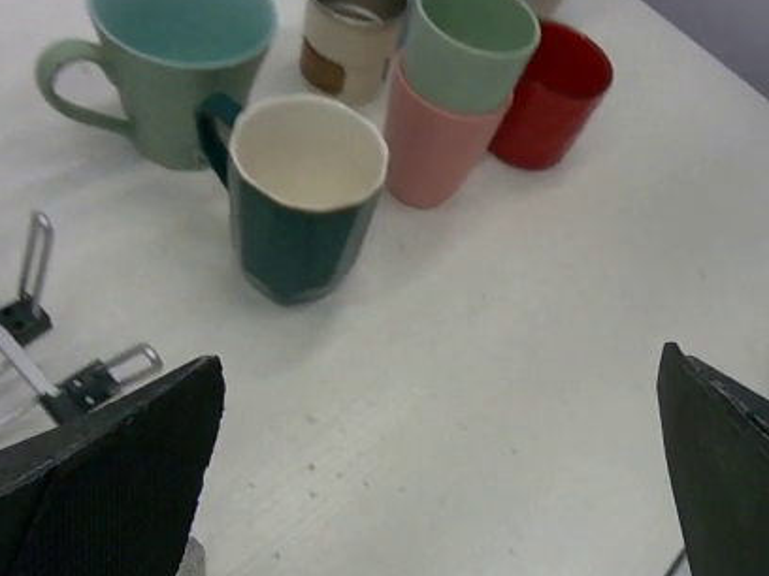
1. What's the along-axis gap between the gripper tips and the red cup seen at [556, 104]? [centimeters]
36.6cm
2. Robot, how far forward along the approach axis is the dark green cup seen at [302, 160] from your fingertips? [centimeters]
25.5cm
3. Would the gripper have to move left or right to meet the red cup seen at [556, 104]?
right
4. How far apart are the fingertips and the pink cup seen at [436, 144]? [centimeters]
34.5cm
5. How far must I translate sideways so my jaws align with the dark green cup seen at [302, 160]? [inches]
3.6in to the left
